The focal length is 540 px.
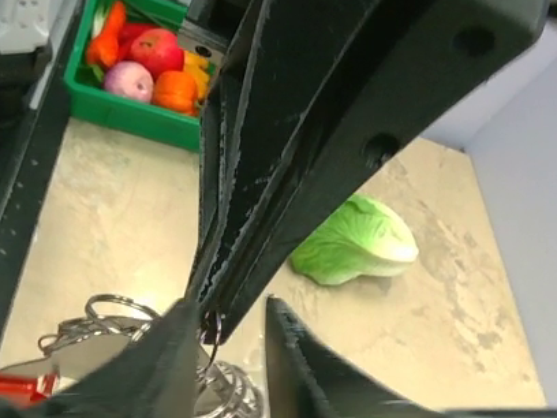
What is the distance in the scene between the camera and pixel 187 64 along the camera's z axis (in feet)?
2.64

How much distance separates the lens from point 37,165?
613 mm

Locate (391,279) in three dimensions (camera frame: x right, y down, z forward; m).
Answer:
(0.156, 0.099, 0.764)

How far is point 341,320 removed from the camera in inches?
26.79

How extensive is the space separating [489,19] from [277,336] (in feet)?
0.26

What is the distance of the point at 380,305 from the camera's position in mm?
725

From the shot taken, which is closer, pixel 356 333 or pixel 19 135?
pixel 19 135

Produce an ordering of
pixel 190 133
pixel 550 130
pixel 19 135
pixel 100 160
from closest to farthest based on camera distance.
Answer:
pixel 19 135, pixel 100 160, pixel 190 133, pixel 550 130

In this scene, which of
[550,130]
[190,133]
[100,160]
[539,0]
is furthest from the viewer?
[550,130]

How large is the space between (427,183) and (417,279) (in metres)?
0.22

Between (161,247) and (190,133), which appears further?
(190,133)

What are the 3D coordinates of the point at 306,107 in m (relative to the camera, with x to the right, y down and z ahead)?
(0.006, -0.024, 0.130)

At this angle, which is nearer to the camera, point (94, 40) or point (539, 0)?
point (539, 0)

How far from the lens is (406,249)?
0.70m

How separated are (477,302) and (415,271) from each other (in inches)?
4.29

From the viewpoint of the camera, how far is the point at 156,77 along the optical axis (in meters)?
0.71

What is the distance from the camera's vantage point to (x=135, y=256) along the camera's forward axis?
23.65 inches

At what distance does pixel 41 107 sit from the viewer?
66.6 cm

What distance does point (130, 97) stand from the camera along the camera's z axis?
0.67 m

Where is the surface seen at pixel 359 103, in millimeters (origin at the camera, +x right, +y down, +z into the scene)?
(18, -24, 127)

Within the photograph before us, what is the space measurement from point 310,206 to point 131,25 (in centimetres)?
73.3

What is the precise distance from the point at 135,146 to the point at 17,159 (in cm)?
15.3
